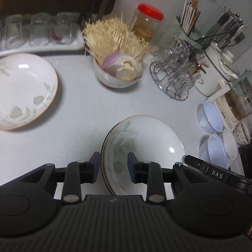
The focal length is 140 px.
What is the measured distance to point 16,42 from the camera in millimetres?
260

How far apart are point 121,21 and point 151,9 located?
0.502ft

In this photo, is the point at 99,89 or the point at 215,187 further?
the point at 99,89

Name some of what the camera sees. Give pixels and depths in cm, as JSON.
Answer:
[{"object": "tabletop", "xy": [75, 120], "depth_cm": 26.8}]

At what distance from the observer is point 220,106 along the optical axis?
1.701 feet

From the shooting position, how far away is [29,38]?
0.274m

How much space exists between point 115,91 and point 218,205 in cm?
32.1

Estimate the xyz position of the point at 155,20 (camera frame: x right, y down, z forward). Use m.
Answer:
(0.100, -0.325, 0.361)

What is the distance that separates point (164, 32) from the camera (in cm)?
42.7

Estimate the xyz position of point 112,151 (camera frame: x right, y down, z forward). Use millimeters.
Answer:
(-22, 43, 250)

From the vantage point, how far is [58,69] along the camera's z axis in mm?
298

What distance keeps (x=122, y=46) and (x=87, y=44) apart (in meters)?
0.074

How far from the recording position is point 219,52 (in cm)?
43.7

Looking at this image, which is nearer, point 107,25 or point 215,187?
point 215,187

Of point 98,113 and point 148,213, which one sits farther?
point 98,113

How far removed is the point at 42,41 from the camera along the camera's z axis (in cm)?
29.4

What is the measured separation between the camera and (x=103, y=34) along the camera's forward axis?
25.0 cm
